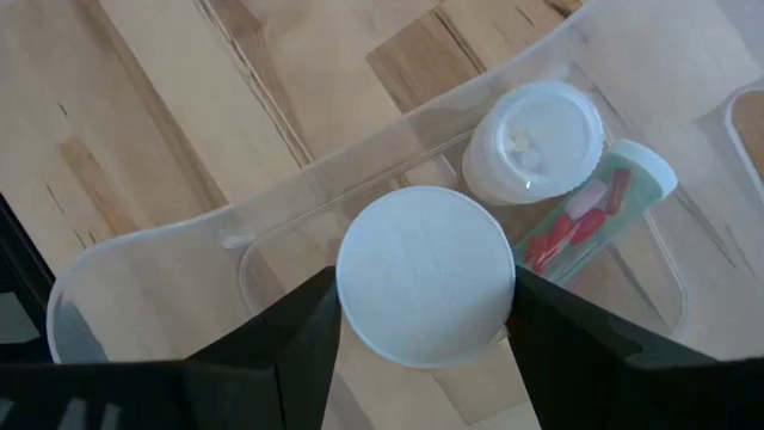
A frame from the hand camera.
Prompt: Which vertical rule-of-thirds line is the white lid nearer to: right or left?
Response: right

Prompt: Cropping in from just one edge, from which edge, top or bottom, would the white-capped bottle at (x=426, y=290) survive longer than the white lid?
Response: top

